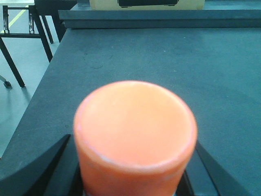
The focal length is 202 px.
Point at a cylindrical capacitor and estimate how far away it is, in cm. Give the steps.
Position in the image: (134, 123)
Edges: (74, 138), (196, 138)
Apparent size = 196 - 74 = 122 px
Real size ≈ 4.6 cm
Distance from the camera = focal length · real size / apparent size = 202 · 4.6 / 122 = 7.6 cm
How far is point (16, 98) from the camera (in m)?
1.631
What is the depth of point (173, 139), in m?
0.074
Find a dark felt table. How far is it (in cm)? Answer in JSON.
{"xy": [163, 61], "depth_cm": 67.4}
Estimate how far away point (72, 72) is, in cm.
65.4
